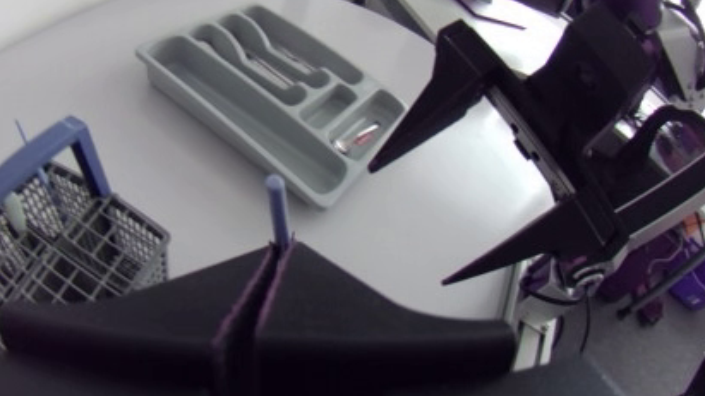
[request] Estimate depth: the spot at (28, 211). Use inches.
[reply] 8.9in
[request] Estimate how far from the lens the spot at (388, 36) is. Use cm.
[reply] 86.2cm
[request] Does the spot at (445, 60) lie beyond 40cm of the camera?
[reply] No
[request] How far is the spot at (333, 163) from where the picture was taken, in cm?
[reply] 51.7cm
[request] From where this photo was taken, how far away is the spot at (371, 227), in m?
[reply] 0.505m
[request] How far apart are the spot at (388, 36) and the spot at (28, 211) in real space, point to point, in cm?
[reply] 82.4cm
